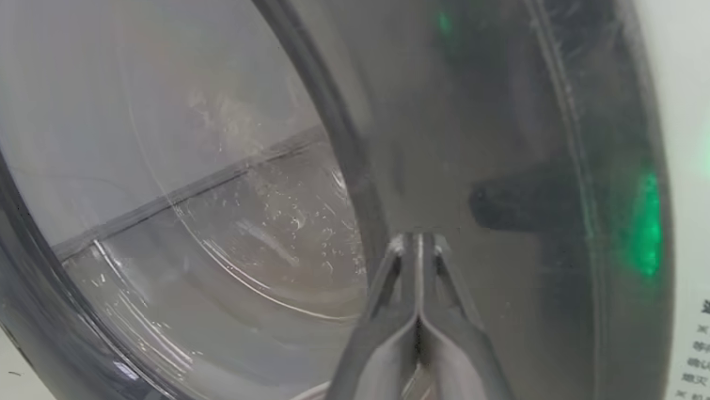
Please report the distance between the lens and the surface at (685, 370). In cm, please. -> Estimated at 10.9 cm.
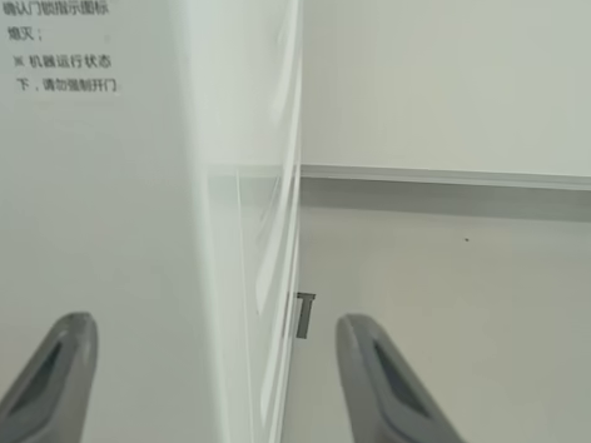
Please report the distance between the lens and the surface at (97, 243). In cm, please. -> Estimated at 18.5 cm.
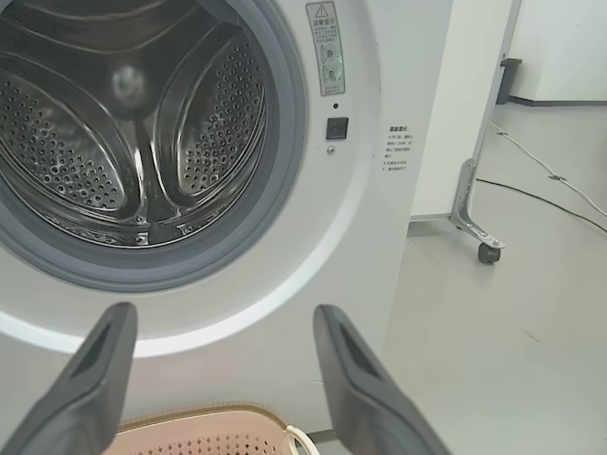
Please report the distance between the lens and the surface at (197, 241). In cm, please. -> Estimated at 46.8 cm.
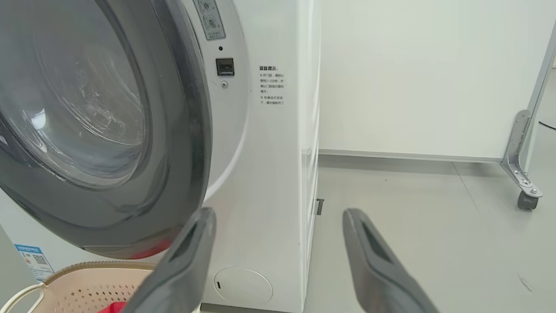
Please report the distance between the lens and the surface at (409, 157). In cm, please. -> Estimated at 106.0 cm.
